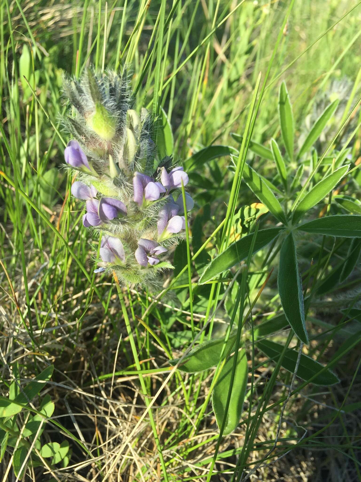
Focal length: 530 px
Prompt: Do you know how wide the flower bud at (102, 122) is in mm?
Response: Approximately 9 mm

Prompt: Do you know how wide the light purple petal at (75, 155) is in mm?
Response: Approximately 6 mm

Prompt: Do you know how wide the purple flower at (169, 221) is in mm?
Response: Approximately 10 mm

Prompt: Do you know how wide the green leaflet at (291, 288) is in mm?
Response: Approximately 9 mm

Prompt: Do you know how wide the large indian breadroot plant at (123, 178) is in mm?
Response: Approximately 38 mm

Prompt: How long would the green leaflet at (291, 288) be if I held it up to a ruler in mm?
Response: Approximately 40 mm

